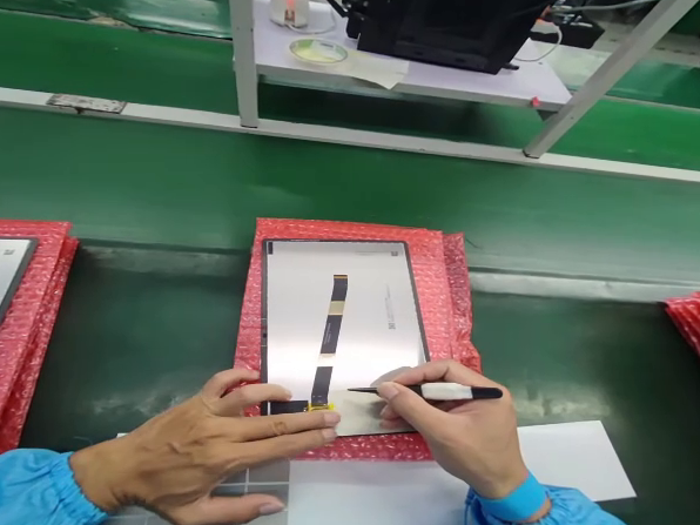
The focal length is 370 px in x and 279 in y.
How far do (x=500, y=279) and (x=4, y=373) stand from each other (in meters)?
0.50

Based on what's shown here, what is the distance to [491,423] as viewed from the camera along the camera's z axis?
248mm

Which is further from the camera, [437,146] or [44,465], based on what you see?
[437,146]

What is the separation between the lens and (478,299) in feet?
1.49

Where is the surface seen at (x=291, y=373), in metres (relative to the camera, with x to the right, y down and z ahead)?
(-0.050, 0.126, 0.307)

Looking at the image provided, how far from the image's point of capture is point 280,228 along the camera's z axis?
1.263 ft

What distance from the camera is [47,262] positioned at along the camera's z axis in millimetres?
317

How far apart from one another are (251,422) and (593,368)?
41.8cm

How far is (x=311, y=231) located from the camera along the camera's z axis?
1.285 feet

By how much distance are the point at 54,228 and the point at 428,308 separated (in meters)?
0.37

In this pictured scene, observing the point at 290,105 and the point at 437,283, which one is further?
the point at 290,105

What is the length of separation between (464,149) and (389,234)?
0.35m

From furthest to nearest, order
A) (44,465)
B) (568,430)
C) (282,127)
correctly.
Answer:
(282,127) → (568,430) → (44,465)

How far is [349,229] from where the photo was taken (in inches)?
15.86

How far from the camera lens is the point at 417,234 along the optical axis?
417 mm

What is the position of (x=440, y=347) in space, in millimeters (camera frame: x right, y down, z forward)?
(85, 106, 348)

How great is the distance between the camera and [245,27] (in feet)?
1.47

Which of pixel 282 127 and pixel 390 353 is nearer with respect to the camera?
pixel 390 353

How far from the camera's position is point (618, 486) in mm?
343

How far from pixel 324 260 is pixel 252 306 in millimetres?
92

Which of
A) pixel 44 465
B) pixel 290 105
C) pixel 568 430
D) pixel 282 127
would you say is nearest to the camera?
pixel 44 465

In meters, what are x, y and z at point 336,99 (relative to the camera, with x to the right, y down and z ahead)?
(-0.030, -0.453, 0.832)

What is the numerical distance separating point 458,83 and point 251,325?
0.54 m
